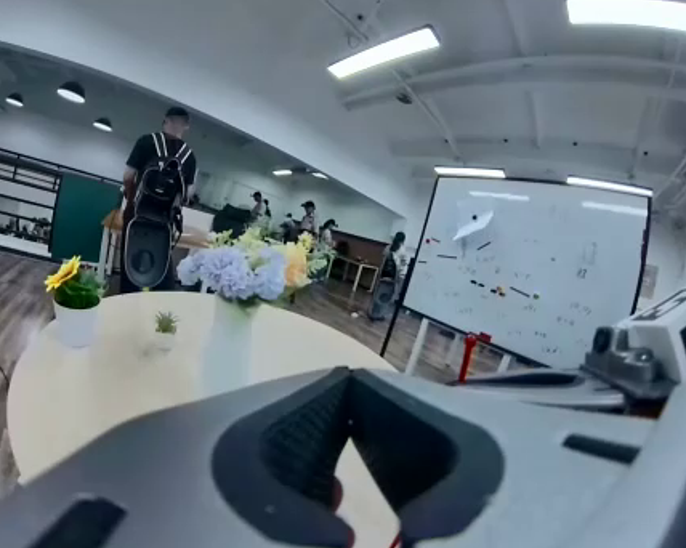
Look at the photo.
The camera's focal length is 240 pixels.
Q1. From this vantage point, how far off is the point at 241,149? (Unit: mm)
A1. I'd estimate 3951 millimeters.

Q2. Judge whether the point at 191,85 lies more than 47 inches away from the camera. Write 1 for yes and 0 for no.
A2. 1

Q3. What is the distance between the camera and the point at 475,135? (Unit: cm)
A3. About 324.0 centimeters.

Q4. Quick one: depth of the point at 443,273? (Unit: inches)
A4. Depth: 52.1 inches.

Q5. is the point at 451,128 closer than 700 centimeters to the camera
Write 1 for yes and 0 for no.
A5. 1

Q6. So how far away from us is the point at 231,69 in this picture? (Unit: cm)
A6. Maybe 218.4 centimeters.

